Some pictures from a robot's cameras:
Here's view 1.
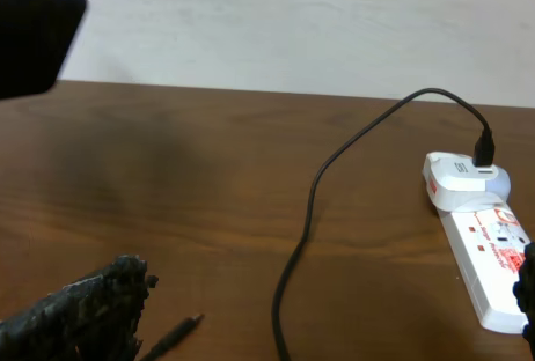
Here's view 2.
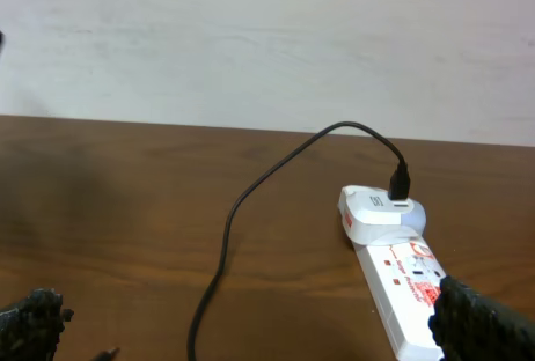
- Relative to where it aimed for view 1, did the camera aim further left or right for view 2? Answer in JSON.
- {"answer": "right"}
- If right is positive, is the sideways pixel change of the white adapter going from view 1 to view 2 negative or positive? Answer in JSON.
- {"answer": "negative"}
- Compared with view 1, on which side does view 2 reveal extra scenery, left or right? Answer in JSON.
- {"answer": "right"}
